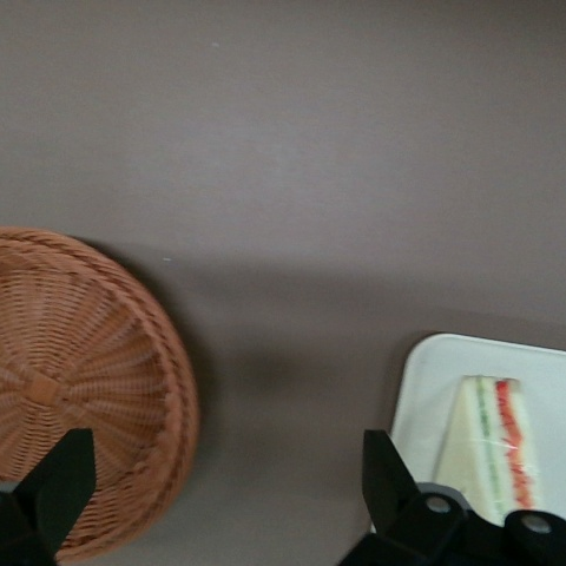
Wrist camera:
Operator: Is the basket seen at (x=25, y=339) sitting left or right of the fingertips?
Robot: left
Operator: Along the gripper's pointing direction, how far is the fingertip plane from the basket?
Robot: 9.7 inches
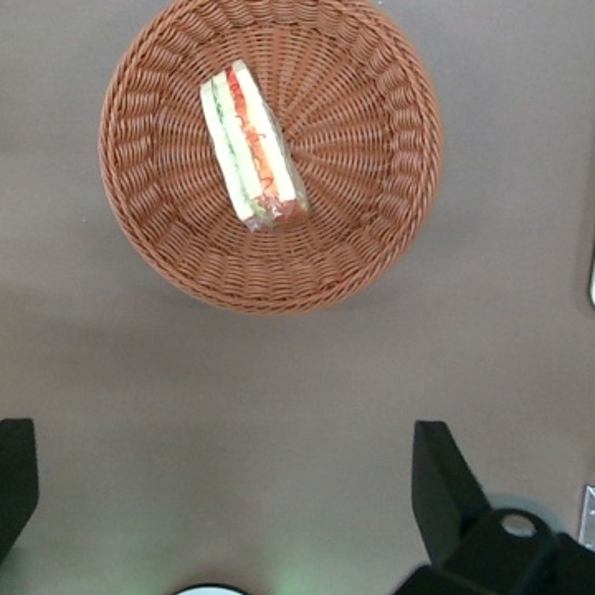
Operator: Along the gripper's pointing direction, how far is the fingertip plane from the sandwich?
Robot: 13.1 inches
